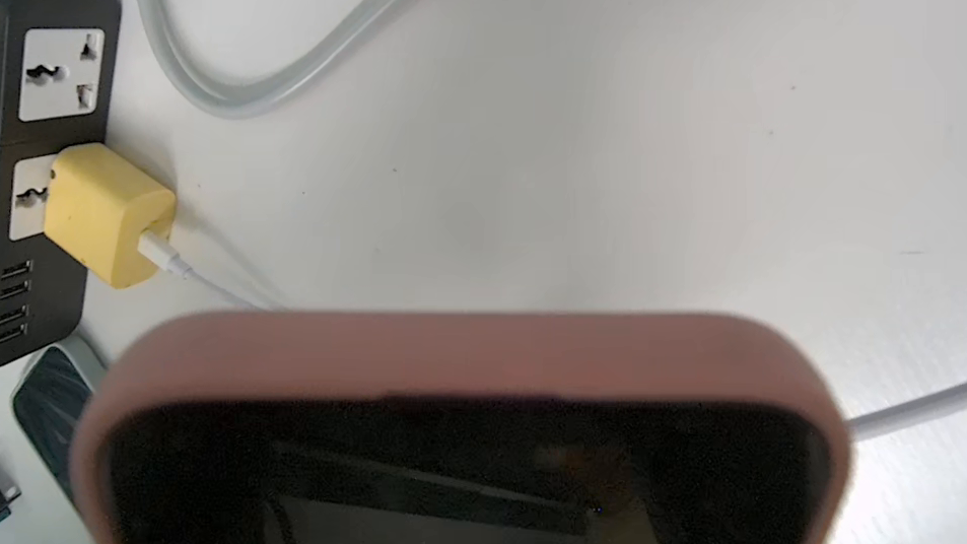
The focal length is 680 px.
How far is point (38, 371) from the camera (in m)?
0.340
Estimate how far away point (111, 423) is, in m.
0.060
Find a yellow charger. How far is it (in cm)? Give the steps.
Location: (107, 216)
Edge pixels: (76, 259), (137, 168)
Apparent size = sqrt((137 - 76)**2 + (259 - 168)**2) = 110 px
Real size ~ 4.4 cm
Depth = focal length * real size / apparent size = 680 * 4.4 / 110 = 27.2 cm
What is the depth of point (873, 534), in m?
0.205
